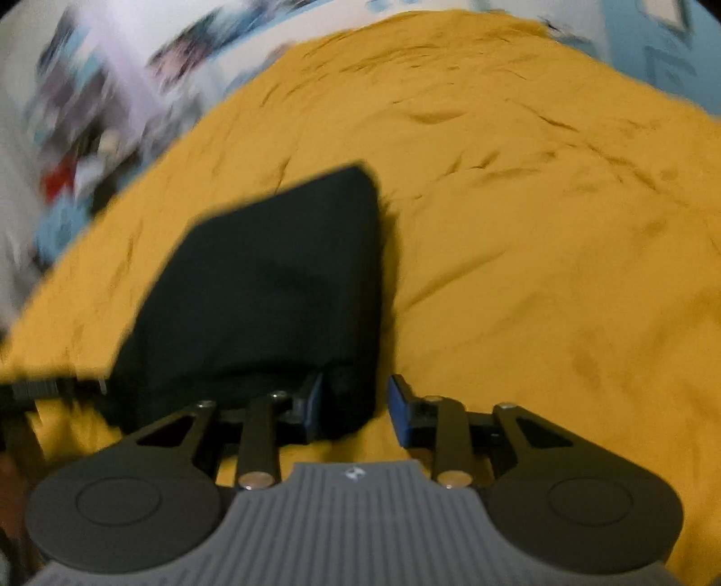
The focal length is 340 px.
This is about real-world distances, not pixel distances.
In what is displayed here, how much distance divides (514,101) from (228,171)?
0.502 m

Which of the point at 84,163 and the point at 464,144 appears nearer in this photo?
the point at 464,144

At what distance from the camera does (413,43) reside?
0.933 m

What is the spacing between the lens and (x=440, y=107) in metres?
0.387

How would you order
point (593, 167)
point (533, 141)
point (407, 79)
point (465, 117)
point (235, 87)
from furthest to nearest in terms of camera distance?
point (235, 87)
point (407, 79)
point (465, 117)
point (533, 141)
point (593, 167)

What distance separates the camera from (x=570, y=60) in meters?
0.487

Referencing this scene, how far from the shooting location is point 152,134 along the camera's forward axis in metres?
1.531

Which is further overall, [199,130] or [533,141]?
[199,130]

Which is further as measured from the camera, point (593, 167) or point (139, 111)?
point (139, 111)

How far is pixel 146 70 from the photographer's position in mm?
1536

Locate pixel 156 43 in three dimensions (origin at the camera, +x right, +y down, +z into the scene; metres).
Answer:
(-1.304, -1.666, 1.404)

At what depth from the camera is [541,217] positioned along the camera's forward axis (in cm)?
18.5

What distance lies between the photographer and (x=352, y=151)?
0.375m

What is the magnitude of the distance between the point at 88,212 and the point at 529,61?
8.371 ft

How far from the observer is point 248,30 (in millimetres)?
1390

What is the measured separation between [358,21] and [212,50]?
902mm

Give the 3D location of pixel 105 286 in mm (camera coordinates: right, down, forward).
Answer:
(-415, -22, 441)

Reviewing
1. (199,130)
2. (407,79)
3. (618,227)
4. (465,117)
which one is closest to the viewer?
(618,227)

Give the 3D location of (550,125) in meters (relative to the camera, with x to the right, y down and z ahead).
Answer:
(0.202, -0.181, 0.272)

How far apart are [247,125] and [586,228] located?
1048 millimetres

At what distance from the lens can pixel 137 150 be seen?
1.603 m

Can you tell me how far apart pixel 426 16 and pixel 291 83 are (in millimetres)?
627

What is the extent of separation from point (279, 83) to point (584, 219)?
1.307 metres
